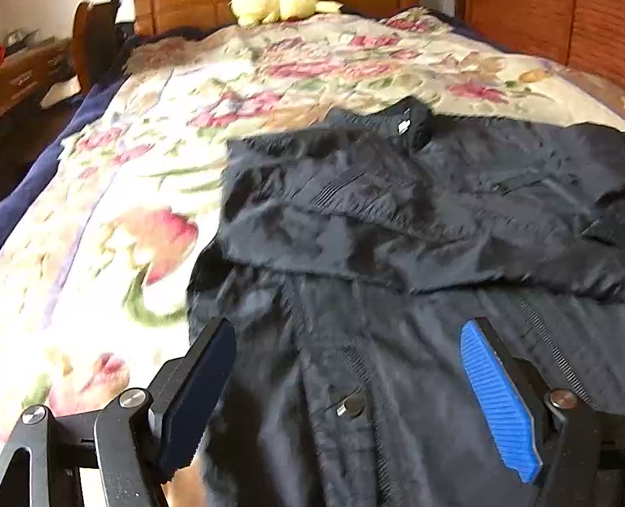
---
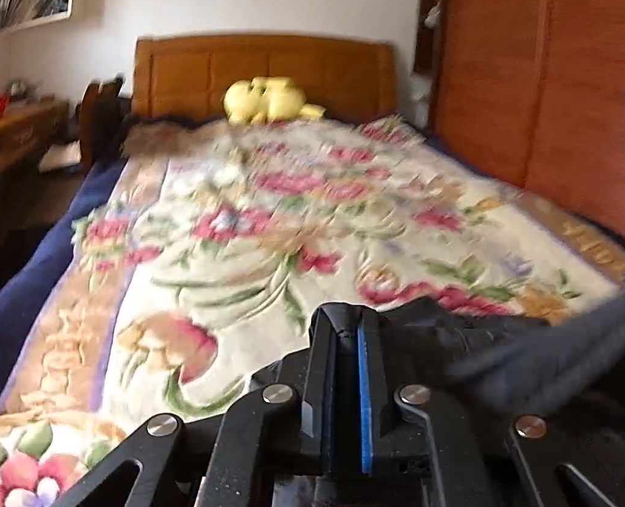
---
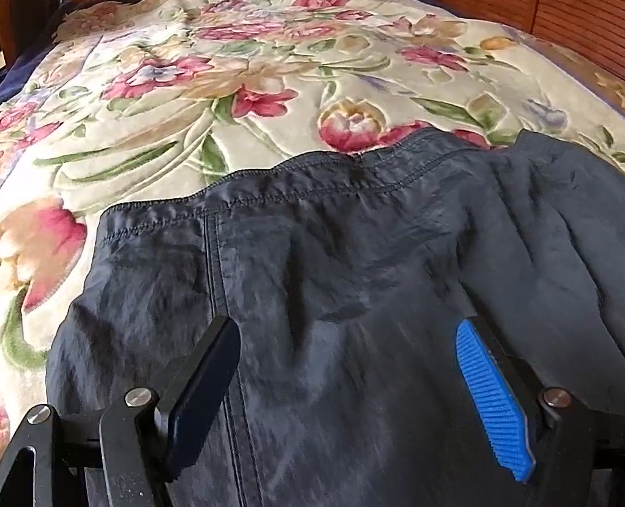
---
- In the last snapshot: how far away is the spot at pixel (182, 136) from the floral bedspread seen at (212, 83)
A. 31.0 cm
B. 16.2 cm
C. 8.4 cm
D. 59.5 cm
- B.
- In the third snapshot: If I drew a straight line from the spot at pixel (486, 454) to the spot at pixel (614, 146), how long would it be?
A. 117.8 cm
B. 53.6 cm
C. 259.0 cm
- B.
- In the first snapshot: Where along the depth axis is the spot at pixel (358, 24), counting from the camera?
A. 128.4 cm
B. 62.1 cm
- A.
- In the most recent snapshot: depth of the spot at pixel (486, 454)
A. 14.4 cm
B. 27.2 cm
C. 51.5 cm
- A.
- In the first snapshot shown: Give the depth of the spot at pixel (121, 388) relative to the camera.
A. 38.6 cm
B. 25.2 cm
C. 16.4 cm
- B.
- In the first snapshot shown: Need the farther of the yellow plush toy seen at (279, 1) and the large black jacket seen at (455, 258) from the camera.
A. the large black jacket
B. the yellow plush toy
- B.
